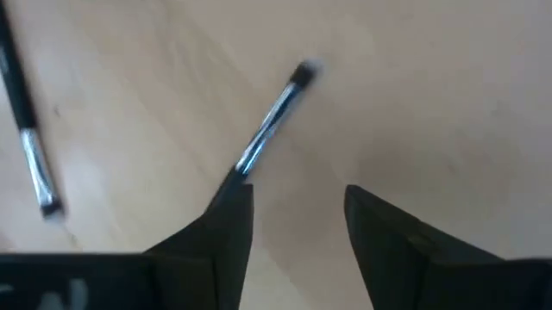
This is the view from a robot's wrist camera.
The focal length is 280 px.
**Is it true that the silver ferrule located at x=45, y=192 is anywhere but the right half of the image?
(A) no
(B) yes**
B

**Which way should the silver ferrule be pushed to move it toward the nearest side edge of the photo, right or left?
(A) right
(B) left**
B

